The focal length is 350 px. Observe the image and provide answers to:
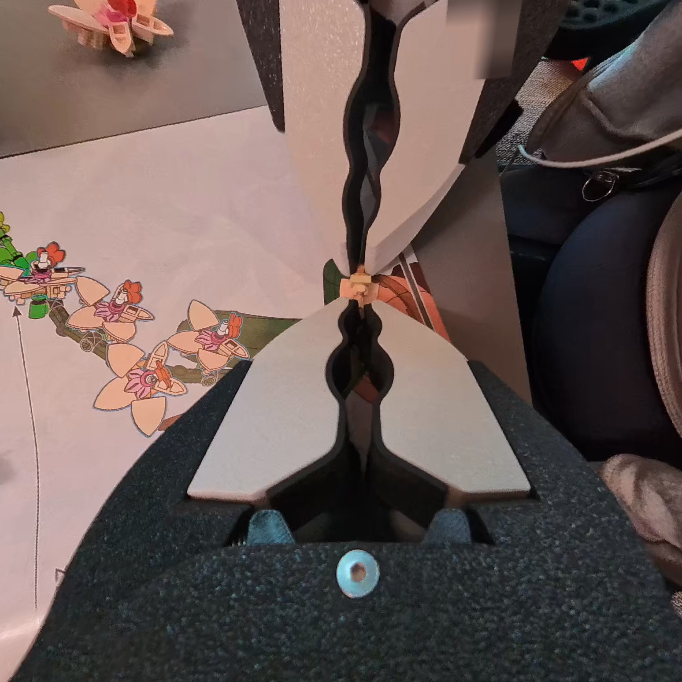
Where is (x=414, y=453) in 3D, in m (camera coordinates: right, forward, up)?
(0.015, 0.071, -0.022)

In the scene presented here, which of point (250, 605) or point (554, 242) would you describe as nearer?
point (250, 605)

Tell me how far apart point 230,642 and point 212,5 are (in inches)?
9.83

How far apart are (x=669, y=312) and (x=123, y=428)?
10.49 inches

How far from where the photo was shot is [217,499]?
0.066m

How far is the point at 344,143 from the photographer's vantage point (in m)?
0.112

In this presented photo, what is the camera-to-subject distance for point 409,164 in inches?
4.37

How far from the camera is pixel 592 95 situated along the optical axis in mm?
229

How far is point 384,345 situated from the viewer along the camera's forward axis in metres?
0.100

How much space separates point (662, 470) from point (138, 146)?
0.946 feet

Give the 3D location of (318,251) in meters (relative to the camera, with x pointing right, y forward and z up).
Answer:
(-0.009, 0.153, 0.039)

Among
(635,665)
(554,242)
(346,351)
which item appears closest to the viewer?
(635,665)

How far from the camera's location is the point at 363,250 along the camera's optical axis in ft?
0.452

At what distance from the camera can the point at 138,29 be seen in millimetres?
157

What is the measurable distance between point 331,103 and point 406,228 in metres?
0.046

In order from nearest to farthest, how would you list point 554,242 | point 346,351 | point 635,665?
point 635,665, point 346,351, point 554,242

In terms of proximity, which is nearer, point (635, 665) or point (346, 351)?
point (635, 665)

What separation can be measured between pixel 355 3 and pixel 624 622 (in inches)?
5.57

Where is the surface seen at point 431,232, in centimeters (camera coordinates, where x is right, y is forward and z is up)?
(4.2, 15.8, 5.0)

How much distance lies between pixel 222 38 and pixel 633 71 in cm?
23.9

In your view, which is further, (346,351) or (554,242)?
(554,242)

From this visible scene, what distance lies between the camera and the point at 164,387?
13.8cm

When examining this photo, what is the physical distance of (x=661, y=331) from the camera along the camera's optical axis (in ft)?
0.608
